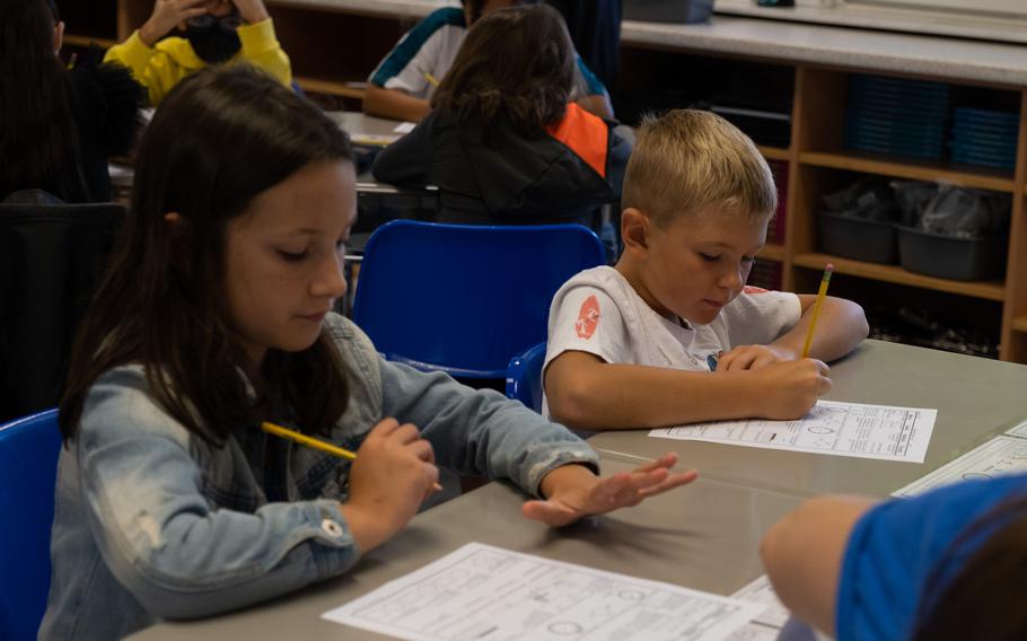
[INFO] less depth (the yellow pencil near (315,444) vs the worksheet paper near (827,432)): yellow pencil
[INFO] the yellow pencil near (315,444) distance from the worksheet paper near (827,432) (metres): 0.6
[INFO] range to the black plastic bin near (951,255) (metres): 3.9
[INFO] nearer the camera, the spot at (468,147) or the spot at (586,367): spot at (586,367)
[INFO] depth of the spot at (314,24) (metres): 5.0
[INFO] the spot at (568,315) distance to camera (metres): 2.2
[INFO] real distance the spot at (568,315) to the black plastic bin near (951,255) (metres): 1.8
